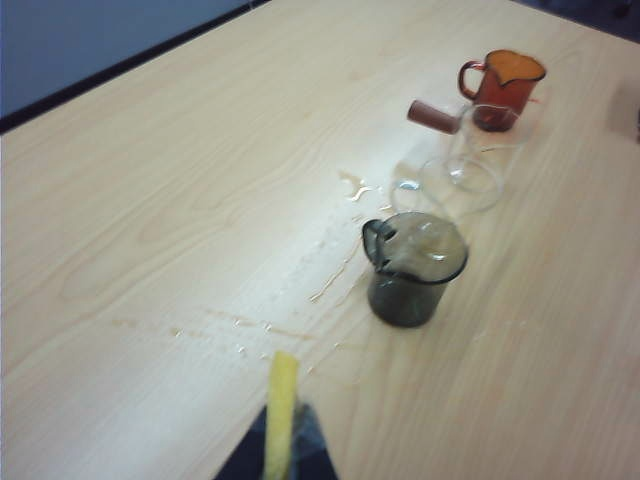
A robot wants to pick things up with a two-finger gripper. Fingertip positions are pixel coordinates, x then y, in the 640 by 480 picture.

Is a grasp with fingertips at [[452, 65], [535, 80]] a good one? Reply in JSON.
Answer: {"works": false, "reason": "slips"}

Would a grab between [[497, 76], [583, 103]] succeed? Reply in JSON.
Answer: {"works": false, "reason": "finger_hits_object"}

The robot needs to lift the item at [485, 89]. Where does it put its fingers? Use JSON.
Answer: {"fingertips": [[453, 74], [539, 100]]}

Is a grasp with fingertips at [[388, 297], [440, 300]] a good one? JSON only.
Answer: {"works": false, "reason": "too_narrow"}

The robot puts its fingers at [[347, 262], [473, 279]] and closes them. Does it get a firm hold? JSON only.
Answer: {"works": true}

